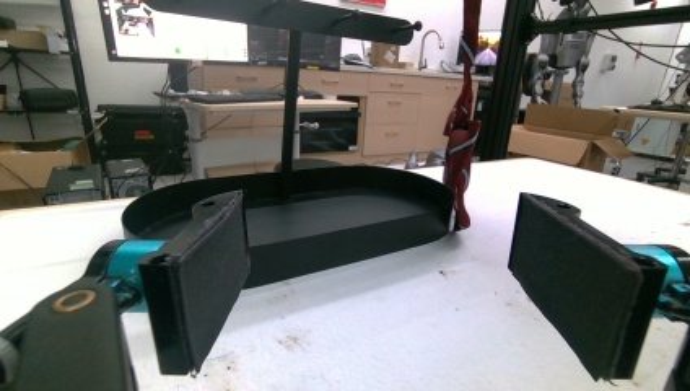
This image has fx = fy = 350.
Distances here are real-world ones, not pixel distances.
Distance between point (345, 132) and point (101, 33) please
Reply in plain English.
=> Straight line: 1.90 metres.
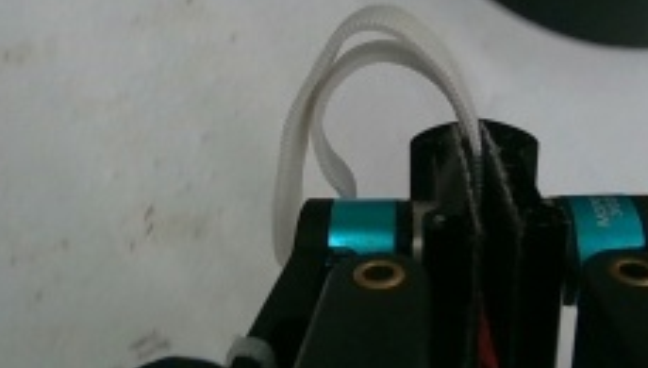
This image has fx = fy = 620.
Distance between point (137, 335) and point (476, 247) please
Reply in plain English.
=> Straight line: 0.11 metres.
